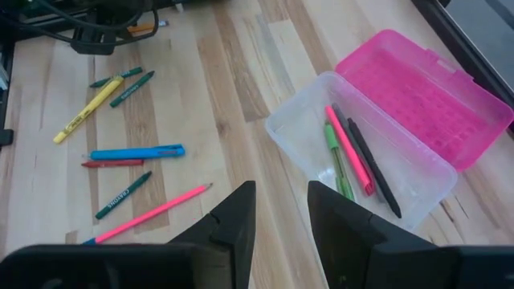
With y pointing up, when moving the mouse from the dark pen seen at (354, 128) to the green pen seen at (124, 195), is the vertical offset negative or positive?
negative
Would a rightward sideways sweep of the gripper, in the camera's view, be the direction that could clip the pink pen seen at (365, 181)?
yes
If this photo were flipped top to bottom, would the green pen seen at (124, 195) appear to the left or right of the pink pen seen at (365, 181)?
left
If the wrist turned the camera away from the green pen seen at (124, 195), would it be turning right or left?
right
